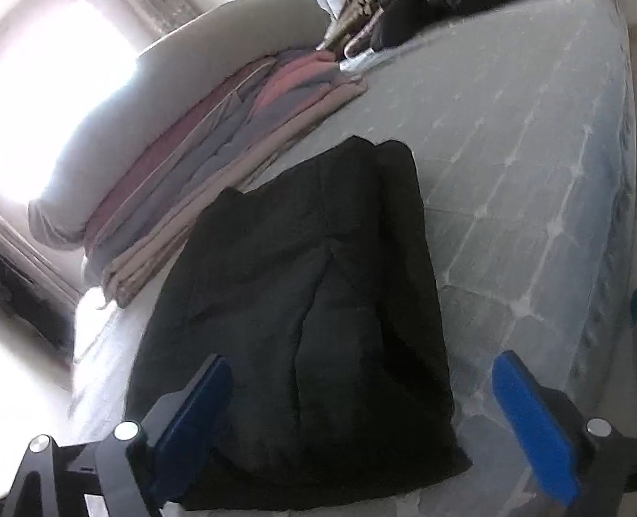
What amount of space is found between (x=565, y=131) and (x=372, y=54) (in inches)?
38.94

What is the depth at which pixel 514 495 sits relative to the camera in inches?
5.29

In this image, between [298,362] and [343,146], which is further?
[343,146]

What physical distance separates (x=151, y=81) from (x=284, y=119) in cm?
35.1

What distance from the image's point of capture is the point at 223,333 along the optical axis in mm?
246

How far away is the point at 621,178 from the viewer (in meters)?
0.275

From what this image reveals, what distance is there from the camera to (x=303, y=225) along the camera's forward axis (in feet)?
0.892

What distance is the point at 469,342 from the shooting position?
0.711 feet

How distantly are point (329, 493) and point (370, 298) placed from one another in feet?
0.417

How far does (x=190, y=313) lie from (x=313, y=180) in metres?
0.163

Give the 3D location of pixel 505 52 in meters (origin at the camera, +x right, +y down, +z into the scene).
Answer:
(0.332, -0.392, 0.500)

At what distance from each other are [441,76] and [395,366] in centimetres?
60.0

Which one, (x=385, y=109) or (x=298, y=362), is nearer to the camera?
(x=298, y=362)

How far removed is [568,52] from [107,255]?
45.96 inches

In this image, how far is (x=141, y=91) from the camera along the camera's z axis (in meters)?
0.690

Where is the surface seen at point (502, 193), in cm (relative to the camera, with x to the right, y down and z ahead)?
(16.8, -6.2, 28.7)

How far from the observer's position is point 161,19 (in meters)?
2.101

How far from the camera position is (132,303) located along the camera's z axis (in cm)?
82.8

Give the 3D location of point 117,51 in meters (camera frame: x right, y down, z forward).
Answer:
(-1.579, -1.550, 1.984)

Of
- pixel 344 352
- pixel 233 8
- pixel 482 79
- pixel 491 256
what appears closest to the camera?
pixel 344 352

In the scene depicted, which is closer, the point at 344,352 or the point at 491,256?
the point at 344,352

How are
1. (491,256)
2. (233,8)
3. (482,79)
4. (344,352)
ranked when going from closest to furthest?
1. (344,352)
2. (491,256)
3. (482,79)
4. (233,8)

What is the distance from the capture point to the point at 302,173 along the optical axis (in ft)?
1.098
